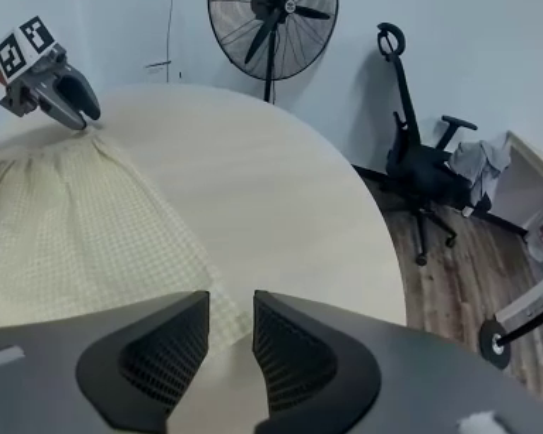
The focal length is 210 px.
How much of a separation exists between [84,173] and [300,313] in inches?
11.70

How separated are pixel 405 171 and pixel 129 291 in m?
1.245

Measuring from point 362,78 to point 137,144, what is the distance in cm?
141.5

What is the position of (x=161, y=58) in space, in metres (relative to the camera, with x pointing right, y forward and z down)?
(-0.723, 1.095, -1.088)

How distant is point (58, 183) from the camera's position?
18.7 cm

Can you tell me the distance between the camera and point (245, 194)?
0.233 m

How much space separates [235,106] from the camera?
0.418 m

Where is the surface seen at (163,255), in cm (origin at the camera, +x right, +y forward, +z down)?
(-8.9, 16.5, 3.4)

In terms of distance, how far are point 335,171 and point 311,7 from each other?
1.134m

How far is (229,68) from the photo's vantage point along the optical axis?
1.270 meters

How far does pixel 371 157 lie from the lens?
153.2 cm

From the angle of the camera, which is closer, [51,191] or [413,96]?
[51,191]

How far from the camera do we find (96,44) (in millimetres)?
690

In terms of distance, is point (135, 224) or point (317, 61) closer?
point (135, 224)

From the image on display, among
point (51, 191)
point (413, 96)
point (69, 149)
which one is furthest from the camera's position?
point (413, 96)

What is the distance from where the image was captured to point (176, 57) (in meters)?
1.169

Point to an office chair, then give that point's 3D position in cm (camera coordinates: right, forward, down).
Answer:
(420, 167), at (78.0, 101.0, -23.0)

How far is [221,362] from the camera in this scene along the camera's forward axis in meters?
0.123
